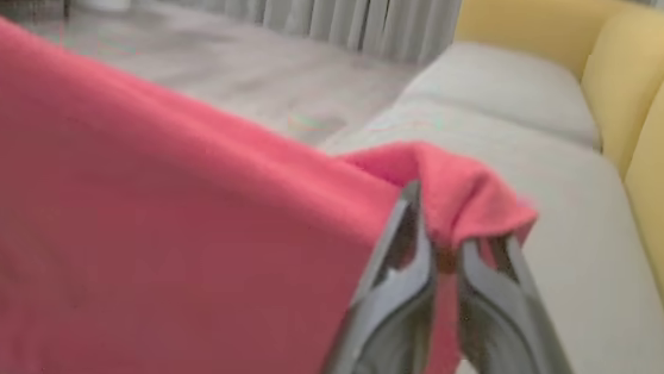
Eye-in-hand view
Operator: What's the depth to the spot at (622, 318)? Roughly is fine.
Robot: Approximately 63 cm.
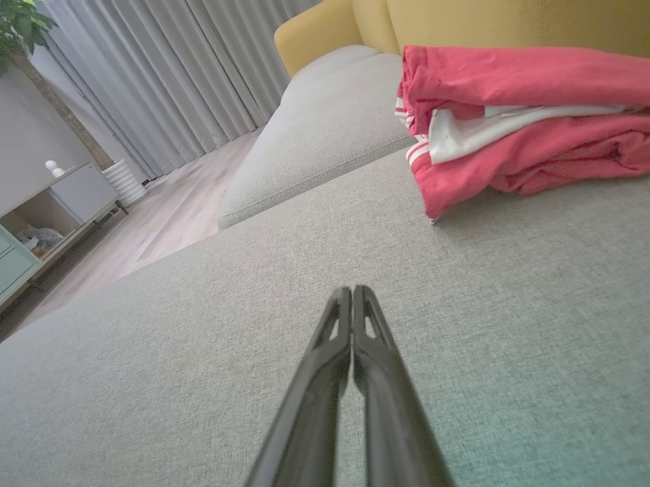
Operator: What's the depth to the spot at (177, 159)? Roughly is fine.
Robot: Approximately 377 cm.
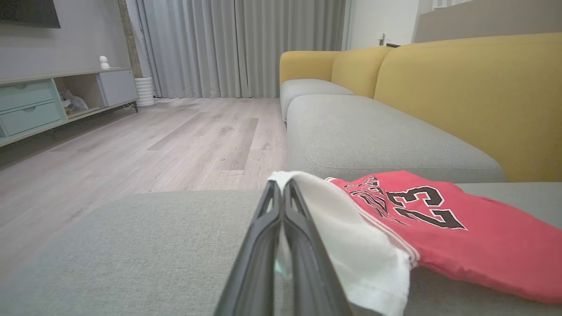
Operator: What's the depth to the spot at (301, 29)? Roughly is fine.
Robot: Approximately 309 cm.
